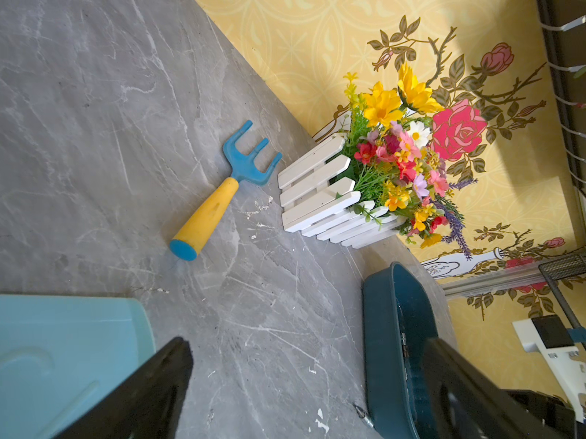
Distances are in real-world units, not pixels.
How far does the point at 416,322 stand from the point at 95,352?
49.5cm

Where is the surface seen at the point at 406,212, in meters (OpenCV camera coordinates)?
(0.156, -0.010, 0.330)

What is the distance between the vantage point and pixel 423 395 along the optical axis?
412 mm

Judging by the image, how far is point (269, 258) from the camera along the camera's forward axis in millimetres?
306

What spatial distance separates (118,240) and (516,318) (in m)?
0.995

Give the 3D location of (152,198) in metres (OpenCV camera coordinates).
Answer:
(-0.127, -0.018, 0.229)

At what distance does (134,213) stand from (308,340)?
228 millimetres

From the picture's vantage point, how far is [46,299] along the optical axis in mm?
158

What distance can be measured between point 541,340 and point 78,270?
446 millimetres

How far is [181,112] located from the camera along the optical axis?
28.7cm

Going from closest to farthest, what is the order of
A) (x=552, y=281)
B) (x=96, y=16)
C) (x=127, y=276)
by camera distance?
(x=127, y=276) < (x=96, y=16) < (x=552, y=281)

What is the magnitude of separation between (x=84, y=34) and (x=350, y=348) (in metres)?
0.458

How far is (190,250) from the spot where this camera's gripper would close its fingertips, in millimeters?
153

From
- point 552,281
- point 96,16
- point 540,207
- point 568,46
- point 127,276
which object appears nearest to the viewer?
point 127,276

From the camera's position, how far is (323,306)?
1.140 feet

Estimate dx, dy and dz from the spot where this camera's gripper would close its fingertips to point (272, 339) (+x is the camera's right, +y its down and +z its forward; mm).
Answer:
(-25, 72, 172)

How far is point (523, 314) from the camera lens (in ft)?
2.323

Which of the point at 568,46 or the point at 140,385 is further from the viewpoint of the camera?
the point at 568,46

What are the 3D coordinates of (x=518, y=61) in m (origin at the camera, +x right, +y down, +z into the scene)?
(0.381, -0.251, 0.391)

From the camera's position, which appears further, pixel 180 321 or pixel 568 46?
pixel 568 46

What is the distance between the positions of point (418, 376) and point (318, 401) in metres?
0.252

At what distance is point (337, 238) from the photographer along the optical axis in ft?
1.337

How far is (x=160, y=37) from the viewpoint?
0.304 meters

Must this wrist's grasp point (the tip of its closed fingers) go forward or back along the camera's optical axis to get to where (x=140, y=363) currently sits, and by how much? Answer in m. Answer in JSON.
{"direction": "forward", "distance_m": 0.083}

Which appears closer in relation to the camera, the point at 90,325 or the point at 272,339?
the point at 90,325

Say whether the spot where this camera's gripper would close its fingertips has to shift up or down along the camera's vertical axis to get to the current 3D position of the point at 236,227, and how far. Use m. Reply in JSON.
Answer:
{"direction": "up", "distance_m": 0.040}

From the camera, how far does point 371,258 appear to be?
1.682ft
